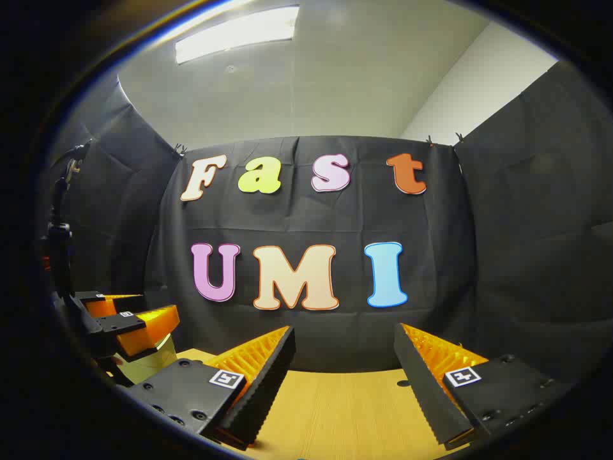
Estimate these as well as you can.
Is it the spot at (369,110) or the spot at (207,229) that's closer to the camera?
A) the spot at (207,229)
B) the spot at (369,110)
A)
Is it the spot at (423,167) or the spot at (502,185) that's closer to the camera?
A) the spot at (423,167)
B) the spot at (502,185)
B)
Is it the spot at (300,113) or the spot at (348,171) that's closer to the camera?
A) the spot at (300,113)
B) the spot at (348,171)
B)
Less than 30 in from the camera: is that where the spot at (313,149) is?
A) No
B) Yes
A)
